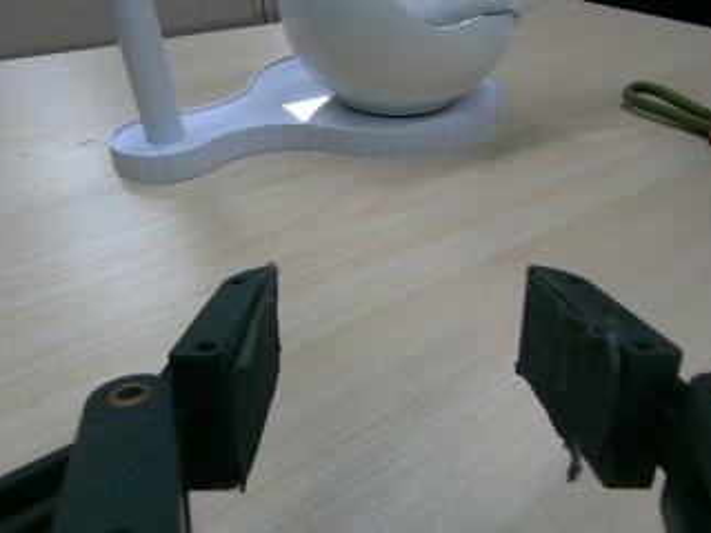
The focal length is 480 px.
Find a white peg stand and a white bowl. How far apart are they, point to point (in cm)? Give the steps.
White peg stand: pixel (285, 116), depth ≈ 27.8 cm
White bowl: pixel (396, 63), depth ≈ 23.8 cm
Gap across the image ≈ 6.3 cm
Depth gap = 27.8 - 23.8 = 4.0 cm
Distance = √(gap across the image² + depth gap²) = √(6.3² + 4.0²) = 7.5 cm
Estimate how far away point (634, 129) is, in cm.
30.8
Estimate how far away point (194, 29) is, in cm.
151.0
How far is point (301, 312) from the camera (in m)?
0.177
